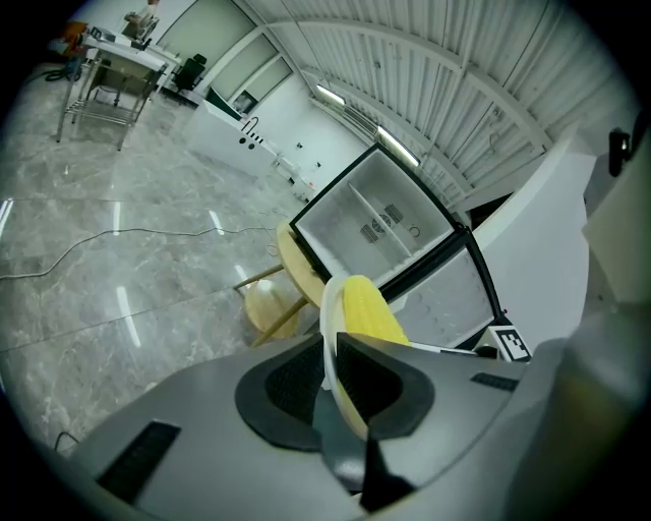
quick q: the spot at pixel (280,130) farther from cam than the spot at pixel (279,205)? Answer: Yes.
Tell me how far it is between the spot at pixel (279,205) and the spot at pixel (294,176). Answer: 2.07 m.
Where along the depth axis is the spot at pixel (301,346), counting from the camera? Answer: 0.09 m.
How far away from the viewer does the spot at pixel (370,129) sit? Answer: 3.28 m.
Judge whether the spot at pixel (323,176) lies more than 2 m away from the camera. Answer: Yes.
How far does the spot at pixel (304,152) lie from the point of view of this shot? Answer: 4.07 m.
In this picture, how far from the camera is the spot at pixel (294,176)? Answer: 4.13 m.
